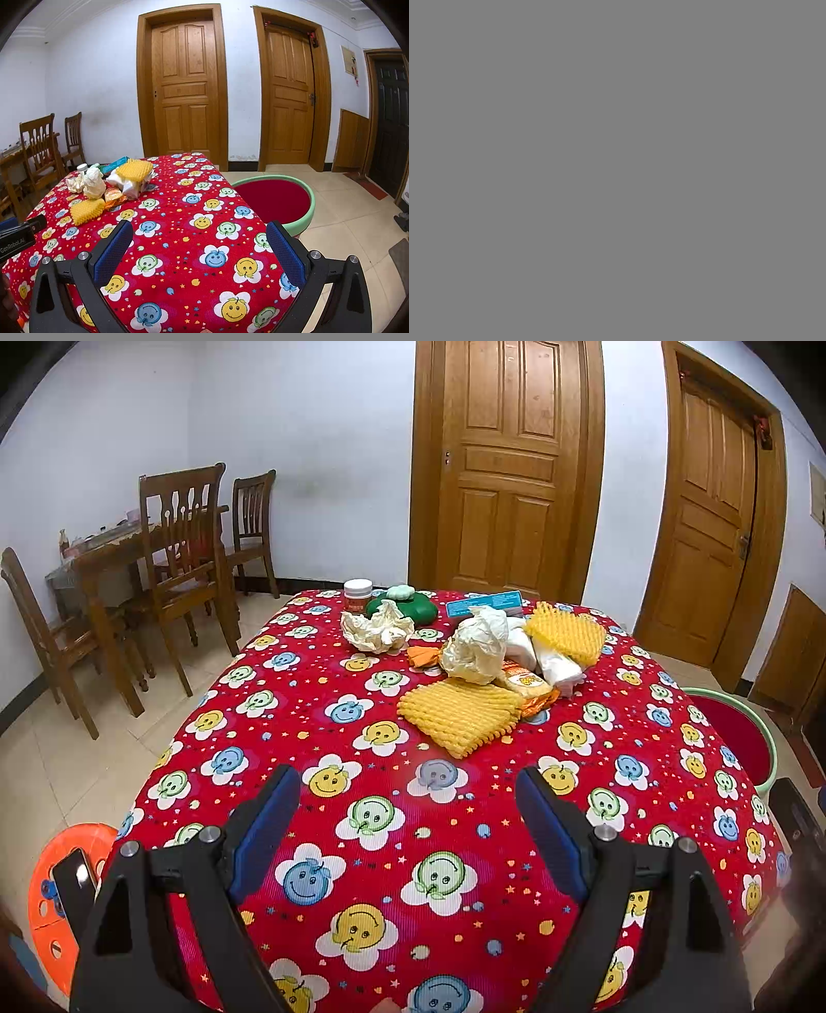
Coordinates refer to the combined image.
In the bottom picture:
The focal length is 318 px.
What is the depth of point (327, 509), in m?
1.671
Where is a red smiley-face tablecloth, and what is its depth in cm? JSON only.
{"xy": [414, 858], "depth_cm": 15.9}
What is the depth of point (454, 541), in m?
1.746
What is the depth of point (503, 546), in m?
1.659
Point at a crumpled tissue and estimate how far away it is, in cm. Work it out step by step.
Pixel: (377, 628)
Edge pixels: (346, 640), (411, 619)
Apparent size = √((411 − 346)² + (640 − 619)²) = 68 px
Actual size ≈ 7.4 cm
Distance from the camera = focal length × actual size ÷ apparent size = 318 × 7.4 ÷ 68 = 34.6 cm
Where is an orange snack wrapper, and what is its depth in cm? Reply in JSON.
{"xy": [527, 685], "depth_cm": 25.9}
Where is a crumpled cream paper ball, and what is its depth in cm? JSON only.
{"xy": [478, 649], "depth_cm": 24.5}
